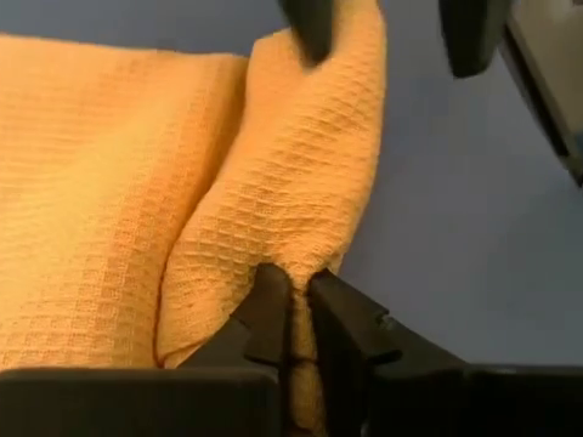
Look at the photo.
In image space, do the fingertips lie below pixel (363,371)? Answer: no
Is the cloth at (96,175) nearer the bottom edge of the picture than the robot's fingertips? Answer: no
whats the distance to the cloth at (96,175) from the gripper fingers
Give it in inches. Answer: 2.5
